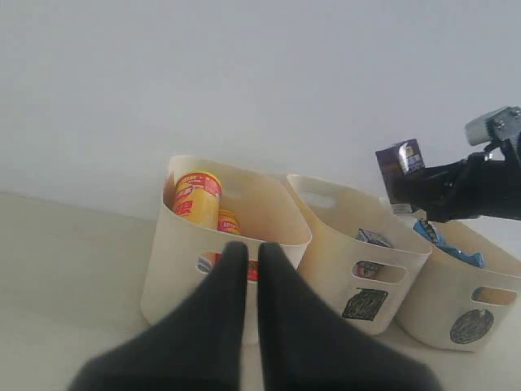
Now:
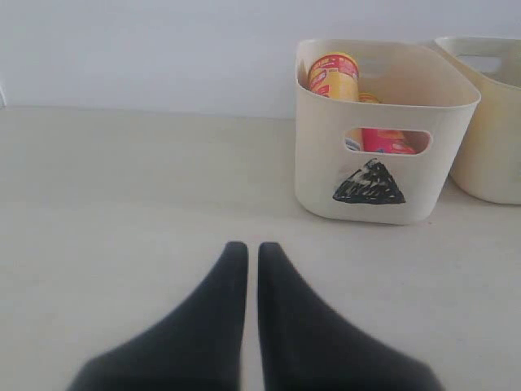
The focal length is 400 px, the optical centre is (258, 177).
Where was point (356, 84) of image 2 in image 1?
[217, 203]
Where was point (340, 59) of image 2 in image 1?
[207, 178]
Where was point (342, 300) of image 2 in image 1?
out of view
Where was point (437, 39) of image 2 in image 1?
[288, 175]
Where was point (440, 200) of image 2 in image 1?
hidden
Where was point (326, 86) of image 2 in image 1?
[190, 202]
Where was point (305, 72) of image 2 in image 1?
[173, 183]
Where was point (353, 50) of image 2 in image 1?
[219, 172]
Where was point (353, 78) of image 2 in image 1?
[216, 197]
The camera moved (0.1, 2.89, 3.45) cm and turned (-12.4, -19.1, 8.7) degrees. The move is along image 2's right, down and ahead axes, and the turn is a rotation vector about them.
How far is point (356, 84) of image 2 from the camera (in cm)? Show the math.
Same point in image 1: (217, 203)
Lens distortion: small
With the camera's turn undone = (217, 203) rotated by (12.4, 19.1, -8.7) degrees = (350, 111)
Disparity in y = 111 - 84 = 27 px
Pixels from centre = 111 - 177 = -66 px
Depth = (focal length * move down - pixels from centre * move ahead) / disparity = (400 * 2.89 - (-66) * 3.45) / 27 = (1156 - (-227.7)) / 27 = 1383.7 / 27 = 51.2 cm
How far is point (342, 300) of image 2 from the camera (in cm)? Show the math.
Same point in image 1: out of view, so can't triangulate
Estimated depth ≈ 35.1 cm
